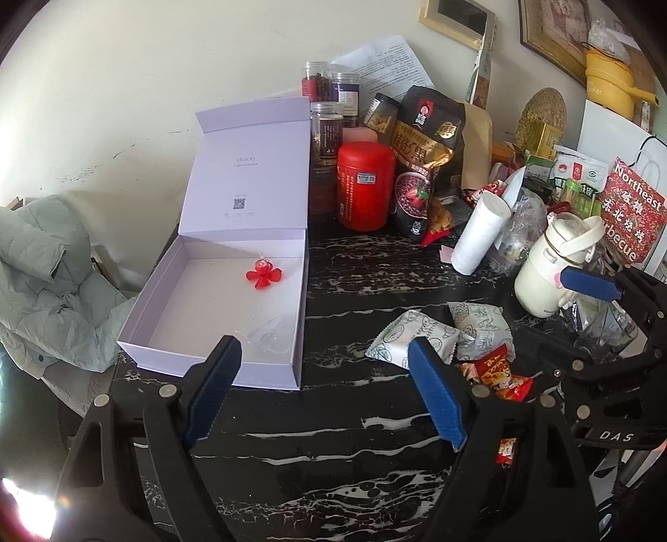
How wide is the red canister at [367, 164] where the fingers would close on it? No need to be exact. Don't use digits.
Four inches
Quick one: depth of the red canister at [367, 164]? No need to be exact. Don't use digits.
Fifteen inches
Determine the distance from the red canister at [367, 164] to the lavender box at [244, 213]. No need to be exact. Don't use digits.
Eight inches
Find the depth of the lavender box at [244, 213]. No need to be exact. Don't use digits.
Fifteen inches
